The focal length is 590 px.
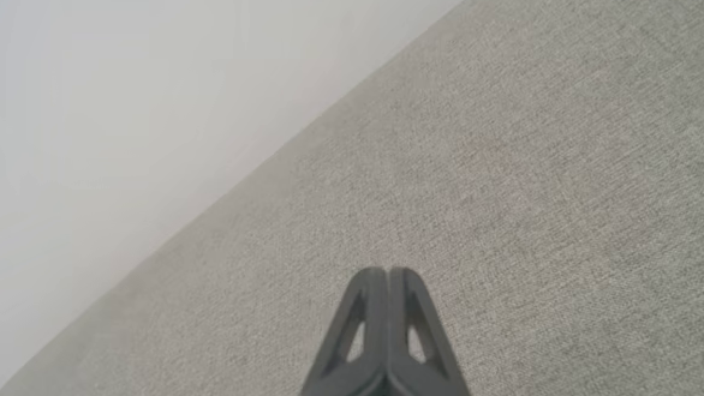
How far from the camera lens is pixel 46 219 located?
0.604 metres

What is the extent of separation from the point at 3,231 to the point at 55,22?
224 mm

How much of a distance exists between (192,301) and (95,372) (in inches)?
4.70

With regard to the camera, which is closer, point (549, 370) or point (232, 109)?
point (549, 370)

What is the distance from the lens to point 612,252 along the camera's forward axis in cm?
18.7

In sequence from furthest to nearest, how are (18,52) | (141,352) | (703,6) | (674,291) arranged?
(18,52) > (141,352) > (703,6) > (674,291)

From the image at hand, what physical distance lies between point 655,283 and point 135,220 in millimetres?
543

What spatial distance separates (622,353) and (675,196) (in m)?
0.054

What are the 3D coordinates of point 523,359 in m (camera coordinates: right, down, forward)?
(0.054, 0.051, 0.188)

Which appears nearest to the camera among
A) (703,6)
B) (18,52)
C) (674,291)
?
(674,291)

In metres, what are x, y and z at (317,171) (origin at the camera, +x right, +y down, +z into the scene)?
(-0.021, -0.017, 0.370)

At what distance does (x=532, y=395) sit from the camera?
0.180 meters

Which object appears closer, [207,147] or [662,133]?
[662,133]

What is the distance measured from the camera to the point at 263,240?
363 millimetres

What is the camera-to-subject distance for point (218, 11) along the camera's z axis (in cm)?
53.7

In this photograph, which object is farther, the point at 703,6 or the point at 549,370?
the point at 703,6

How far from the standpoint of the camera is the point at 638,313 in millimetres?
171

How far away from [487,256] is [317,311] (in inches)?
3.54

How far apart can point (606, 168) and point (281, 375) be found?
0.162 m

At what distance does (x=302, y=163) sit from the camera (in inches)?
15.57

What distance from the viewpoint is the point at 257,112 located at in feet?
1.923

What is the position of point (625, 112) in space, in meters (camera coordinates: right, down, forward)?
(0.103, -0.032, 0.218)

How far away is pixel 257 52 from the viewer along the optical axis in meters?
0.560
